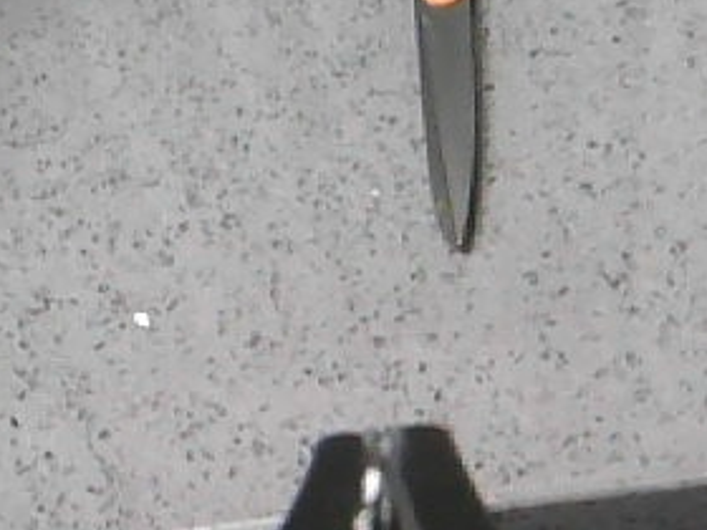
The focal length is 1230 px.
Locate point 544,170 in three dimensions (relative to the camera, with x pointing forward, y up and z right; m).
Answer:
(0.281, 0.022, 0.044)

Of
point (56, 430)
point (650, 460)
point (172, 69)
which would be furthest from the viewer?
point (172, 69)

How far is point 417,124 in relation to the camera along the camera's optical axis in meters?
0.30

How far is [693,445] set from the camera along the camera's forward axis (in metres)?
0.23

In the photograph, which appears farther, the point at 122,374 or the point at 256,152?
the point at 256,152

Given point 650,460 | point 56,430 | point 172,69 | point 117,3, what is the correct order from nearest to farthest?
1. point 650,460
2. point 56,430
3. point 172,69
4. point 117,3

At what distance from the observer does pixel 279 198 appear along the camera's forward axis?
0.942 ft

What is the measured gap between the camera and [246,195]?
28.9cm

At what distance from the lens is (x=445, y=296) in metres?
0.26

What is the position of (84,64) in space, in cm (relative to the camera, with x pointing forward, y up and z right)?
(32.7, 5.3, -7.1)

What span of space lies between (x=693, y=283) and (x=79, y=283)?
0.13 meters

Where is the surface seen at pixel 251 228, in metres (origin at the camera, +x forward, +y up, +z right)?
(0.283, 0.008, -0.023)

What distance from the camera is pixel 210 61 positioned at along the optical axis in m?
0.32

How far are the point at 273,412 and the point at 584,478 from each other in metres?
0.06

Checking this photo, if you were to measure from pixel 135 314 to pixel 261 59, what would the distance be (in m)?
0.08

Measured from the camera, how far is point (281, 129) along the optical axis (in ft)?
0.99

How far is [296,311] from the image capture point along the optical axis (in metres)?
0.27

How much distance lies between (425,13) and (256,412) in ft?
0.38

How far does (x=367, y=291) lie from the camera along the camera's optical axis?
267mm

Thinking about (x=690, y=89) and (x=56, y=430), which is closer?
(x=56, y=430)

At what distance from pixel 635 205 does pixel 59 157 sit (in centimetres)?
14.0

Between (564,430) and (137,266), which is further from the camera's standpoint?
(137,266)

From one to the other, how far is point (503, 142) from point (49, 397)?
0.12m
